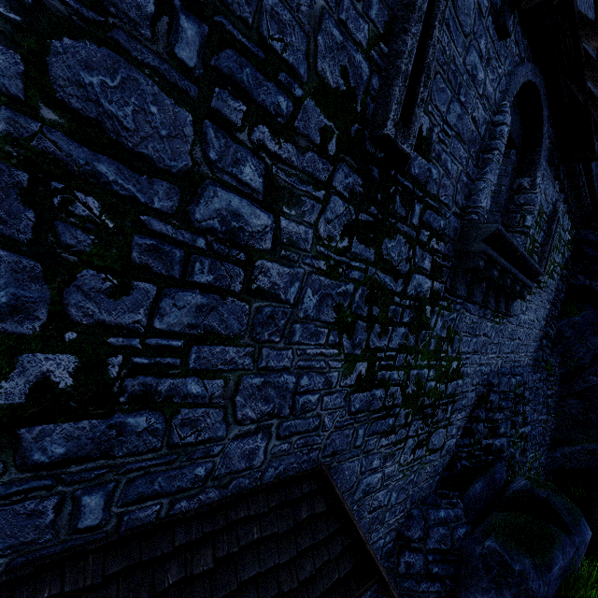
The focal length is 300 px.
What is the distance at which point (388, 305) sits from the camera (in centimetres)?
447

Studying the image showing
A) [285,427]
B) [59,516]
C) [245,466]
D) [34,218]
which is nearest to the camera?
[34,218]

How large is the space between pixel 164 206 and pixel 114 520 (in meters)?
2.57

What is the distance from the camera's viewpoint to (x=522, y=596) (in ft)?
18.9

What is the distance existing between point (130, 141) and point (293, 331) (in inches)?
87.5

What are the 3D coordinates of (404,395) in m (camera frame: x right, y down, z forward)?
(1.89, 1.74, 5.38)

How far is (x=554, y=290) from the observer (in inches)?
484

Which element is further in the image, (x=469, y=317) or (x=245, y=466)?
(x=469, y=317)

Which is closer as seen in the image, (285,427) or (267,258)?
(267,258)

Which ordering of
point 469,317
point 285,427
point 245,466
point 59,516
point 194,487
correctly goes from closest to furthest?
point 59,516 < point 194,487 < point 245,466 < point 285,427 < point 469,317

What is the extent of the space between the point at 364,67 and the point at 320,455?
4.76 meters

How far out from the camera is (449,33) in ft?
13.7

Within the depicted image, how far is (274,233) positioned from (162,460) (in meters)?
2.29

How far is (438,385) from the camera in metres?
6.32

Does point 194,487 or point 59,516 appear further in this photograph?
point 194,487

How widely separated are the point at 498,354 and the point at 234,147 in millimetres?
9436

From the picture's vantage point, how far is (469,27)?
4.46 m

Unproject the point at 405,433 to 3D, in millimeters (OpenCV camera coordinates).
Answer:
(2020, 2554, 5695)

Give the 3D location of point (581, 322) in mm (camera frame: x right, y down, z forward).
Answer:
(12858, 1084, 13602)

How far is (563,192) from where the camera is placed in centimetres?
972

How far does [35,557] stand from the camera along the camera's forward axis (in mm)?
2133

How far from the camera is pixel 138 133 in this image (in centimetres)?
205

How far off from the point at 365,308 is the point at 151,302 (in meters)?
2.75
